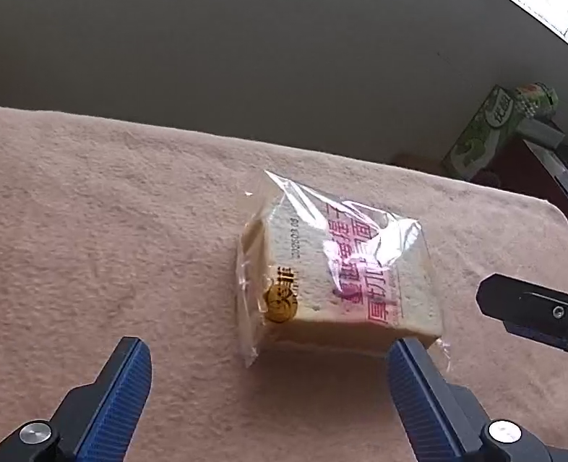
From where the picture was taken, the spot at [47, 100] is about 66.5 centimetres away.
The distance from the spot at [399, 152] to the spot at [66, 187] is 87.1 centimetres.
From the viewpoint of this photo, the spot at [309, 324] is 19.2 centimetres away.
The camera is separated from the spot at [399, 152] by 99.1 centimetres.
